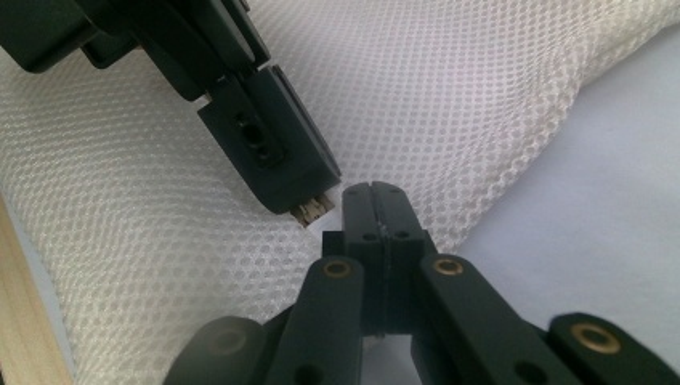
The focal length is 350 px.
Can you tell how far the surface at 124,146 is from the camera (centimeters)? About 13 cm.
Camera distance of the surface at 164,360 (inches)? It's roughly 3 in from the lens.
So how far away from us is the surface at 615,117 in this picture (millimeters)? I'd estimate 146 mm.
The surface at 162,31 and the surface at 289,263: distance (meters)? They're about 0.07 m apart.
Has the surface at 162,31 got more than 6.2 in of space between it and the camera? no
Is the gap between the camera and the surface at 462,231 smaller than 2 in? no
